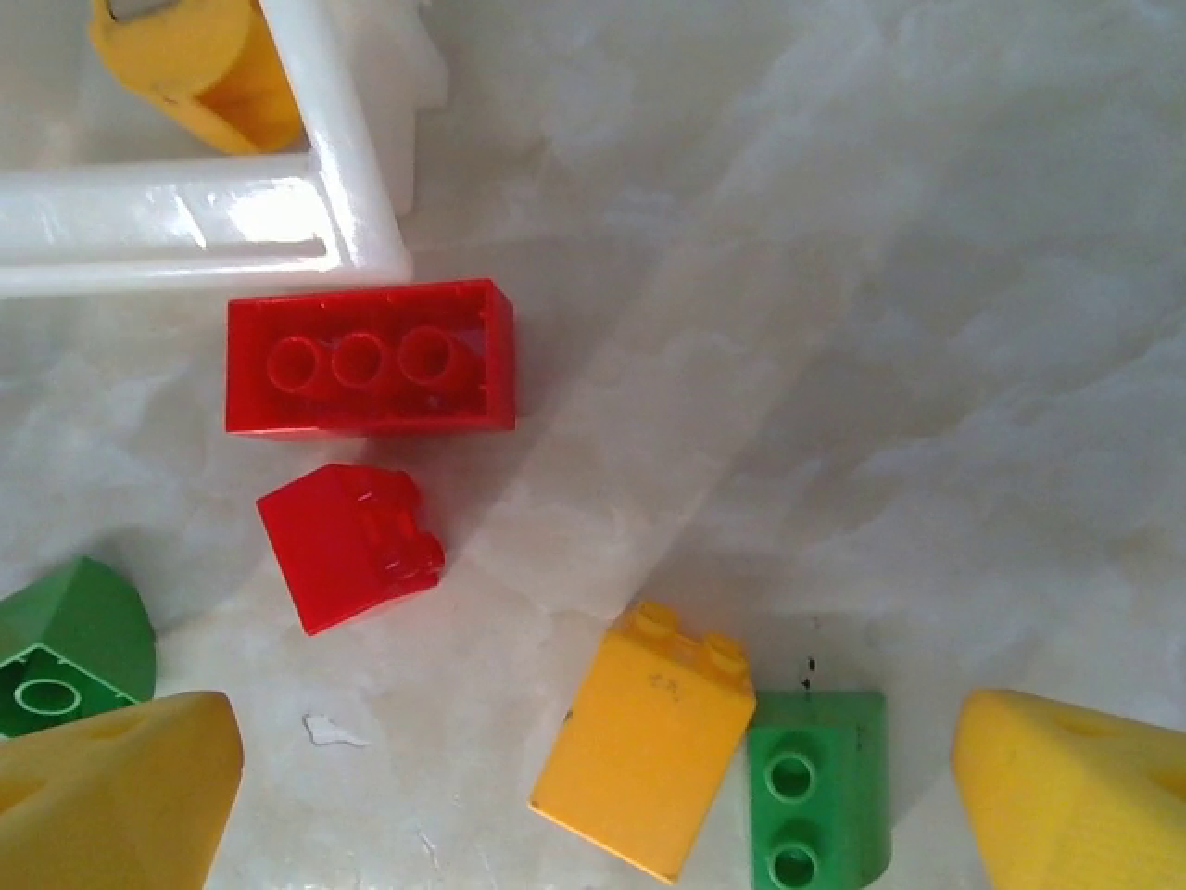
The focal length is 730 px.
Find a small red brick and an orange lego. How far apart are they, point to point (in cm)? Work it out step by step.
Small red brick: pixel (351, 546), depth ≈ 15.1 cm
Orange lego: pixel (640, 761), depth ≈ 13.8 cm
Gap across the image ≈ 7.1 cm
Depth gap = 15.1 − 13.8 = 1.3 cm
Total distance = √(gap across the image² + depth gap²) = √(7.1² + 1.3²) = 7.2 cm
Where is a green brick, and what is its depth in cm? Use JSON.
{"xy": [816, 798], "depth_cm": 13.4}
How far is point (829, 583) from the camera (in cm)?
16.5
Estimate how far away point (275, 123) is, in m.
0.186
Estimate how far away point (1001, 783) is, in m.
0.085
